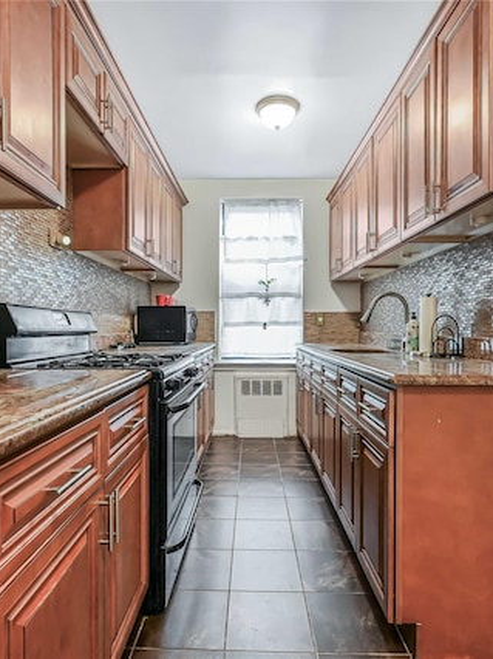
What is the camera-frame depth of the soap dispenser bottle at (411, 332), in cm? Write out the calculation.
Opposite edges: (412, 311), (411, 353)
Actual size across the view ≈ 23.7 cm
Size in the image = √((412 − 411)² + (353 − 311)²) = 42 px
Focal length ≈ 440 px
Distance from the camera = focal length × actual size / size in the image = 440 × 23.7 / 42 = 248.3 cm
